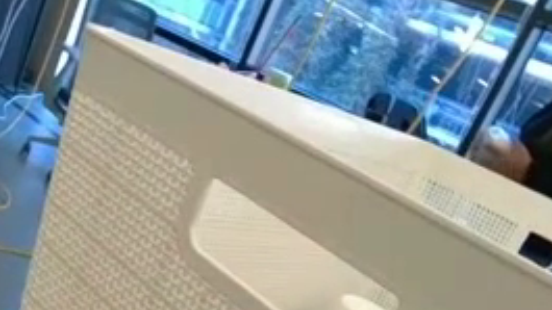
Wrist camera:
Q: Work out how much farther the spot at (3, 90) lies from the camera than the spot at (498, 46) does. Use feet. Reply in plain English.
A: 3.0 feet.
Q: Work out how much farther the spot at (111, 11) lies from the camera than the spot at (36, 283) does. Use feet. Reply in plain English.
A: 12.5 feet.
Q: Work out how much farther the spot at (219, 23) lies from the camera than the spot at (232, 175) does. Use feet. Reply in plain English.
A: 15.1 feet.
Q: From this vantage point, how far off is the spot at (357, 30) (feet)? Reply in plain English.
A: Somewhere near 13.9 feet.
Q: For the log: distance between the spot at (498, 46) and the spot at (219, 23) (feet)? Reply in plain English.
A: My estimate is 6.2 feet.
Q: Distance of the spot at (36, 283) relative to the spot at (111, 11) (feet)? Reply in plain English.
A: It comes to 13.2 feet.
